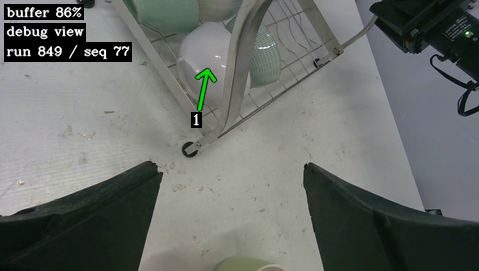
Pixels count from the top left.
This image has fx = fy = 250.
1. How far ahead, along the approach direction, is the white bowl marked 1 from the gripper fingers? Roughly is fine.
Approximately 159 mm
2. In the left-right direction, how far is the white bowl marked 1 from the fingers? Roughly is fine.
33 mm left
